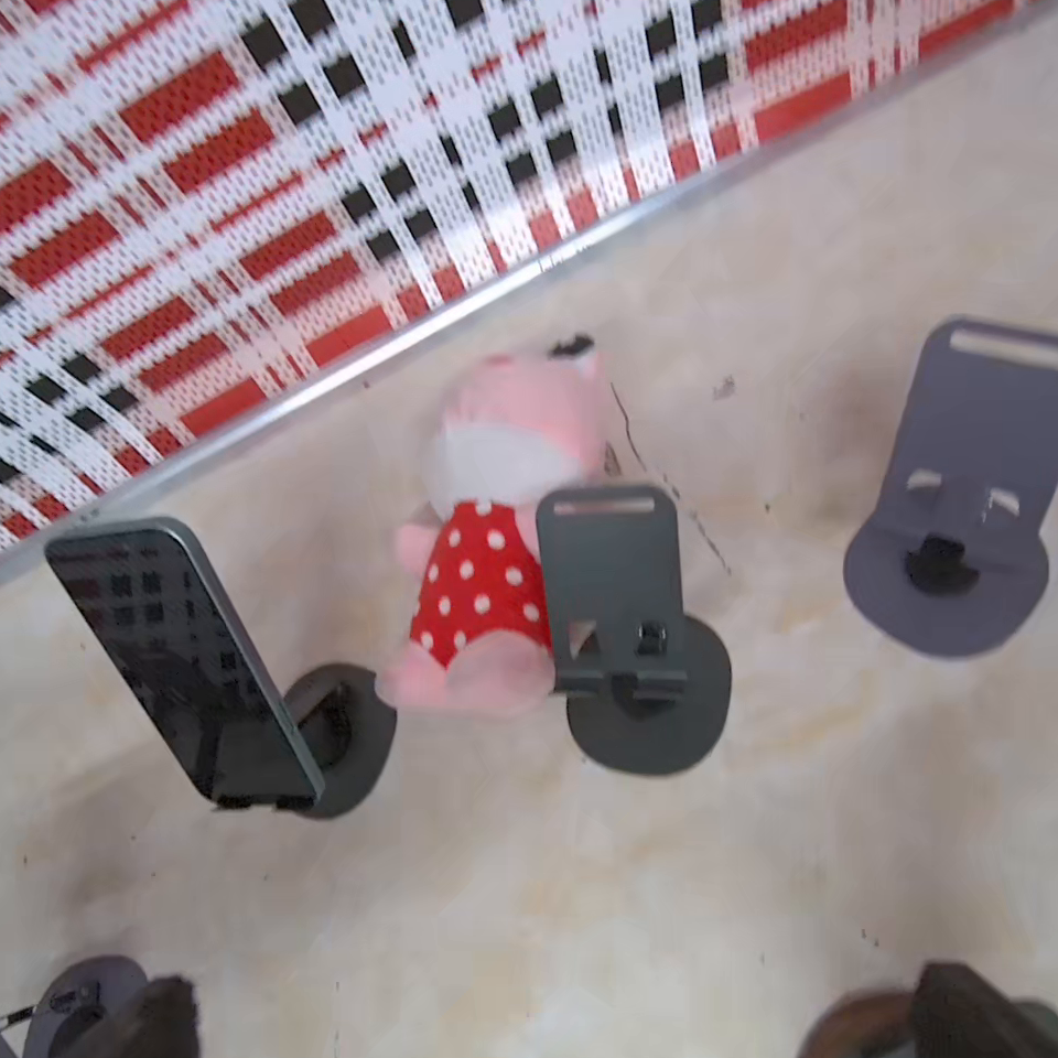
Of the two sideways gaps around the grey sheet-metal stand at x=1002, y=462, is the gap to the left border the smaller one?

no

To drag the pink plush toy away from the black glossy-screened smartphone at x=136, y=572, should I pull it leftward in the picture?

no

To guide a person at the camera from the pink plush toy to the black glossy-screened smartphone, do I say go right or left?

left

If the arm reached for the image centre instead of the grey sheet-metal stand at x=1002, y=462, which way would it be off from the grey sheet-metal stand at x=1002, y=462, left or right?

left

